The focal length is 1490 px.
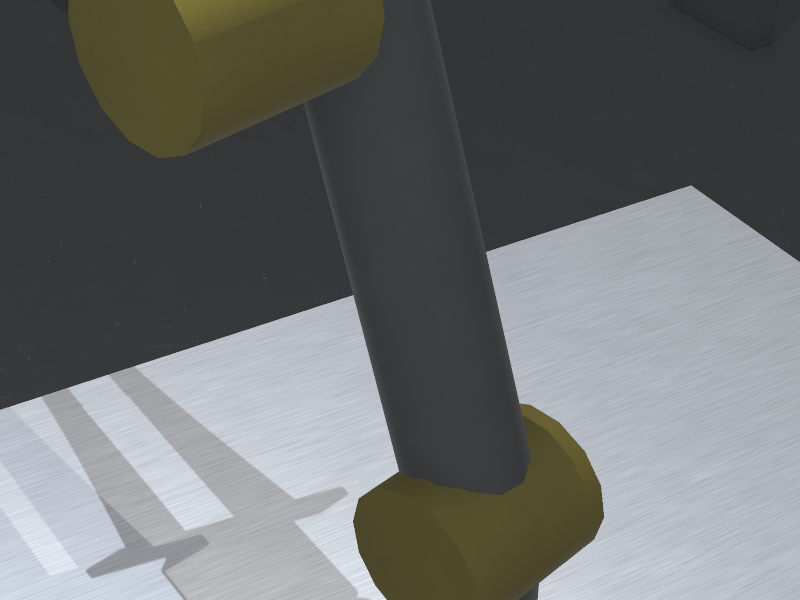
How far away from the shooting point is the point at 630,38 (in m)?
2.703

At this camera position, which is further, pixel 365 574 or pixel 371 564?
pixel 365 574

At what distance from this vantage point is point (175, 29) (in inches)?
15.73

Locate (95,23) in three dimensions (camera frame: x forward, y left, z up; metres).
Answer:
(0.428, 0.087, 0.079)

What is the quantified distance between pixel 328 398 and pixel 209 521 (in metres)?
0.115

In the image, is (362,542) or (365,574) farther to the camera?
(365,574)

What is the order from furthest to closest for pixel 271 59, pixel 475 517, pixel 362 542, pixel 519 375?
pixel 519 375 → pixel 362 542 → pixel 475 517 → pixel 271 59

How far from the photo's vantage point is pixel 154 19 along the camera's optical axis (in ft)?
1.328

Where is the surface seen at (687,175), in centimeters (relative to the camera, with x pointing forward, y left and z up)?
(230.9, -44.4, 19.2)

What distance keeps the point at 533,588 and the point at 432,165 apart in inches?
6.79

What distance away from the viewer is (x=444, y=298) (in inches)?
19.42

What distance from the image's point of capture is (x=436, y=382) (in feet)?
1.651

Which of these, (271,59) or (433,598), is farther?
(433,598)

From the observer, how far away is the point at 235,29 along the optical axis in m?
0.404

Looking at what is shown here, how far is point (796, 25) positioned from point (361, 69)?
8.047 ft

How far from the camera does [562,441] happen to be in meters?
0.544

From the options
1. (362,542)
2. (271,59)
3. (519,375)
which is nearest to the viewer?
(271,59)

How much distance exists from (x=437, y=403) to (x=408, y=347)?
2.3 cm

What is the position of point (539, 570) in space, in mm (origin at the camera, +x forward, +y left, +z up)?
(533, -50, -96)

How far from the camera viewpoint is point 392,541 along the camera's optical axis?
0.534 m

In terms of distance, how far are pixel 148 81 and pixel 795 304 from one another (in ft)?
1.960

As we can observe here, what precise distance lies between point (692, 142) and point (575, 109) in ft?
0.682

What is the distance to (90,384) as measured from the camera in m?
0.855
